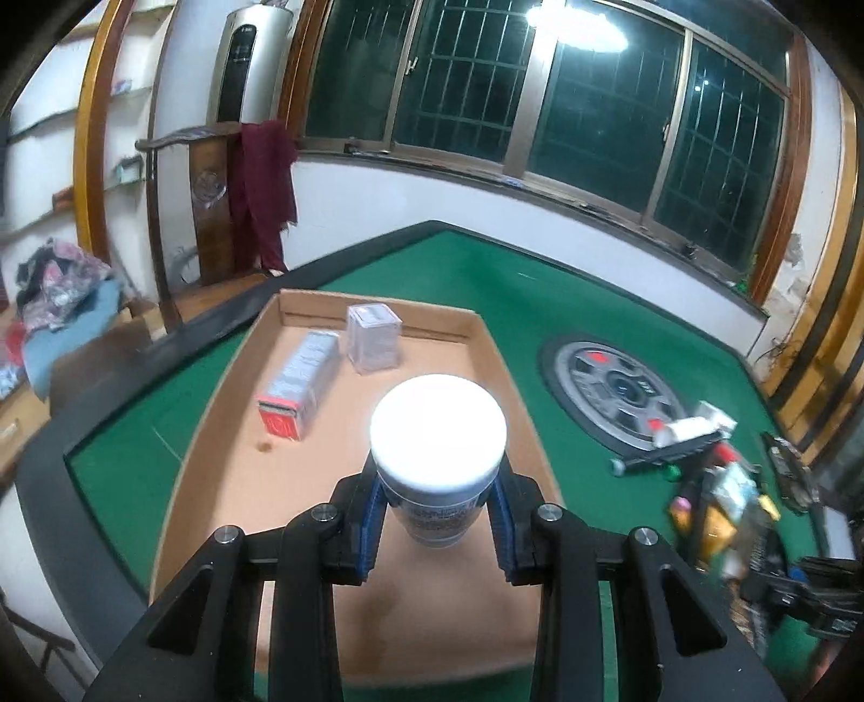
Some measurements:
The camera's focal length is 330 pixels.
[request] Along the camera's depth axis, is the shallow cardboard tray near column 433, row 615 closer or farther than the small white box near column 373, row 330? Answer in JSON.
[reply] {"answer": "closer"}
[request] Is the small white box near column 373, row 330 thinner than 0.08 m in width? Answer in JSON.
[reply] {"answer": true}
[request] On screen, must the shallow cardboard tray near column 433, row 615 move down or up to reach the small white box near column 373, row 330? Answer in JSON.
[reply] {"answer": "up"}
